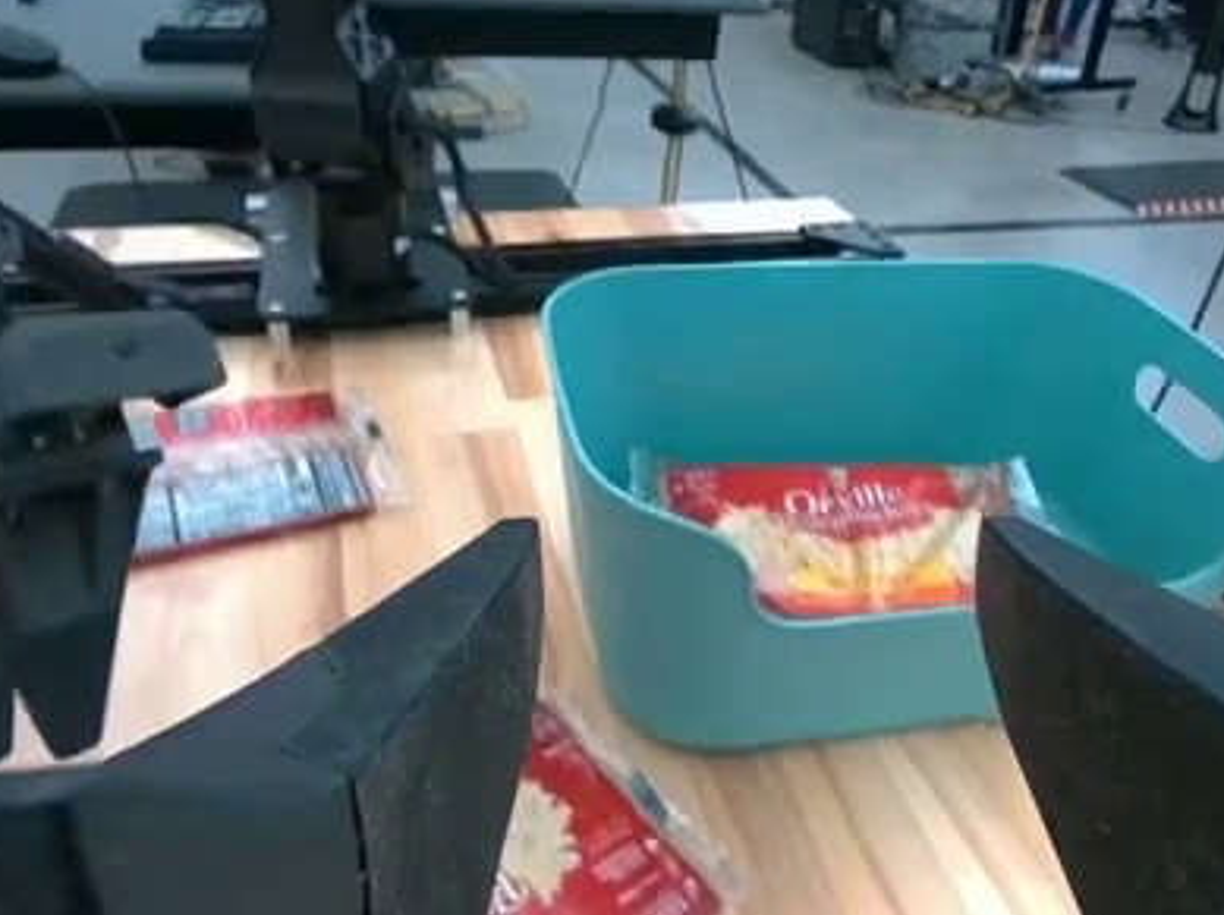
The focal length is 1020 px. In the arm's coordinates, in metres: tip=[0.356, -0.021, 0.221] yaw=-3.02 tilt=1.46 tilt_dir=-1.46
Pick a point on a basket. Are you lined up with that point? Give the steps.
Basket: at (929, 372)
Where the gripper would land, going straight down: below the picture
Offset right in the picture ~ 0.126 m
Offset up in the picture ~ 0.364 m
Picture right, in the arm's axes = (cos(yaw), sin(yaw)) = (cos(-3.02), sin(-3.02)) = (-0.993, -0.121)
Picture up, in the arm's axes = (-sin(yaw), cos(yaw)) = (0.121, -0.993)
Move = offset right * picture right + offset up * picture up = 0.126 * (-0.993, -0.121) + 0.364 * (0.121, -0.993) = (-0.081, -0.377) m
Target = tip + move = (0.356, -0.021) + (-0.081, -0.377) = (0.275, -0.398) m
Length of the move = sqrt((-0.081)**2 + (-0.377)**2) = 0.386 m
Lined up (within 0.02 m)? 0.386 >= 0.02, so no
